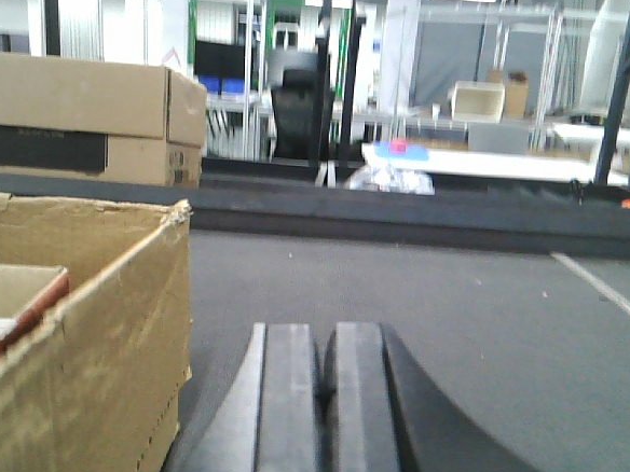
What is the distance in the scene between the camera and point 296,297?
2.420ft

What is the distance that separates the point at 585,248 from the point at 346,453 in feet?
3.44

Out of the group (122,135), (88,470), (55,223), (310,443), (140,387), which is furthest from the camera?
(122,135)

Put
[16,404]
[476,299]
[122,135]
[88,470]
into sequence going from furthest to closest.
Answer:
[122,135] → [476,299] → [88,470] → [16,404]

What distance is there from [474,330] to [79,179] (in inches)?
28.91

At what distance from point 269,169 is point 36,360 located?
57.30 inches

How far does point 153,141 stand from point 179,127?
0.08 m

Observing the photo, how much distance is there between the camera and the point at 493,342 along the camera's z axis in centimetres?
65.4

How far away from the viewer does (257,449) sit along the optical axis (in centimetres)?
7.8

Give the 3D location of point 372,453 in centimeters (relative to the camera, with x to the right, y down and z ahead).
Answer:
(0.8, 3.1, 7.8)

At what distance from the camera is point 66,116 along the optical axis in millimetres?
957

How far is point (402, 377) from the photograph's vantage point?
0.307 feet

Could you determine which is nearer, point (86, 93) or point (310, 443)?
point (310, 443)

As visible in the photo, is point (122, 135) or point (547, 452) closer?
point (547, 452)

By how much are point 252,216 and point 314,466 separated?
3.021 ft

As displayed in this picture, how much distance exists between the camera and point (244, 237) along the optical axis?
97.7 cm

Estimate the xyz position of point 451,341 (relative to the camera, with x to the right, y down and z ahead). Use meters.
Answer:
(0.164, 0.127, 0.648)

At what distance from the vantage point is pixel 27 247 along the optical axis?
0.40 meters

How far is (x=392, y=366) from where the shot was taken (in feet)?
0.32

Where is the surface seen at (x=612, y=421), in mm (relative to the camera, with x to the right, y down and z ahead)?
(282, 177, 513)

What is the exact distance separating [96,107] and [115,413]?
800 mm

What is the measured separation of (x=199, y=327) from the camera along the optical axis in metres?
0.64
